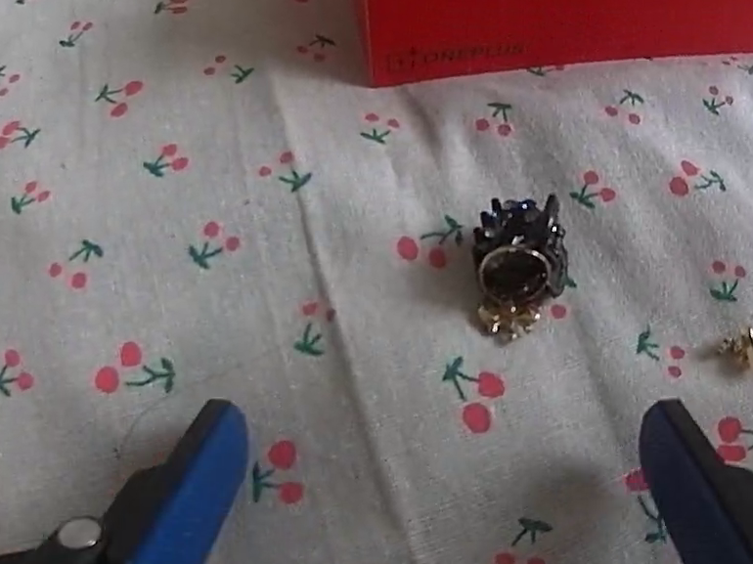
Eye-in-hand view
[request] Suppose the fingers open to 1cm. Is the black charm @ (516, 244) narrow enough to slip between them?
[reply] No.
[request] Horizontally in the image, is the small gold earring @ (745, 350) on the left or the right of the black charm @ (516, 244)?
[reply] right
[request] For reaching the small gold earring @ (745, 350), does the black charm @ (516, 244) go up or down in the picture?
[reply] down
